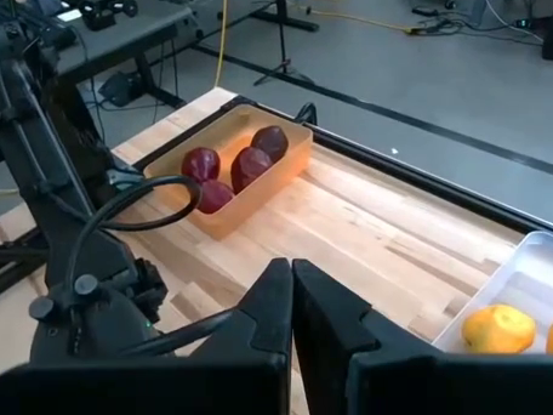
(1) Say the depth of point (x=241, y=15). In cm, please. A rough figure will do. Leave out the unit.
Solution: 365
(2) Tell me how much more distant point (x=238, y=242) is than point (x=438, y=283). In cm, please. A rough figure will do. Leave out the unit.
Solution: 9
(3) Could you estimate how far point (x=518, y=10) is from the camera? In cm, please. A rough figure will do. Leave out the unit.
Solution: 316
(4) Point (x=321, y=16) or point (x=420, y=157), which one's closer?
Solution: point (x=420, y=157)
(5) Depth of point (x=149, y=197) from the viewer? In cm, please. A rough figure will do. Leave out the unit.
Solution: 72
